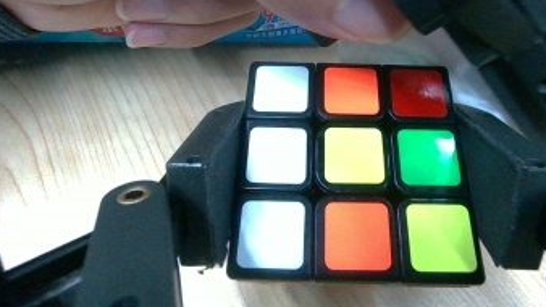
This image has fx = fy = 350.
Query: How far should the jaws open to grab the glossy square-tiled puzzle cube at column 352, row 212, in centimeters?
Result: About 5 centimeters, judging by the image.
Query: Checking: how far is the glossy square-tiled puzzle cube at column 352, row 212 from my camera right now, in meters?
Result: I'd say 0.07 meters.
